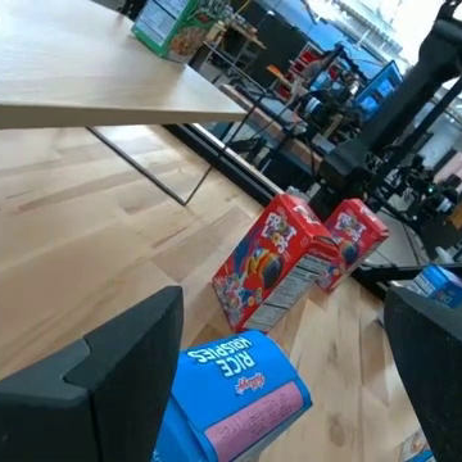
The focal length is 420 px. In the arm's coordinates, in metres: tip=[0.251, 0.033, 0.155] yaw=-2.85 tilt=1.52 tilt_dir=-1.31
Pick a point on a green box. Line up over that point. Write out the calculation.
Green box: at (176, 21)
Going straight down, the gripper lands at: (196, 415)
Offset right in the image: about -0.124 m
Offset up in the image: about 0.364 m
Image right, in the arm's axes = (cos(yaw), sin(yaw)) = (cos(-2.85), sin(-2.85)) = (-0.958, -0.287)
Image up, in the arm's axes = (-sin(yaw), cos(yaw)) = (0.287, -0.958)
Move = offset right * image right + offset up * image up = -0.124 * (-0.958, -0.287) + 0.364 * (0.287, -0.958) = (0.223, -0.313) m
New position = tip + move = (0.251, 0.033) + (0.223, -0.313) = (0.474, -0.280) m
Length of the move = sqrt(0.223^2 + (-0.313)^2) = 0.384 m
Already lined up (within 0.02 m)? 0.384 >= 0.02, so no
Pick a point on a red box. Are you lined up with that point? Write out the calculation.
Red box: at (279, 261)
Going straight down, the gripper lands at: (196, 415)
Offset right in the image: about 0.074 m
Offset up in the image: about 0.242 m
Image right, in the arm's axes = (cos(yaw), sin(yaw)) = (cos(-2.85), sin(-2.85)) = (-0.958, -0.287)
Image up, in the arm's axes = (-sin(yaw), cos(yaw)) = (0.287, -0.958)
Move = offset right * image right + offset up * image up = 0.074 * (-0.958, -0.287) + 0.242 * (0.287, -0.958) = (-0.001, -0.253) m
New position = tip + move = (0.251, 0.033) + (-0.001, -0.253) = (0.250, -0.220) m
Length of the move = sqrt((-0.001)^2 + (-0.253)^2) = 0.253 m
Lined up (within 0.02 m)? 0.253 >= 0.02, so no
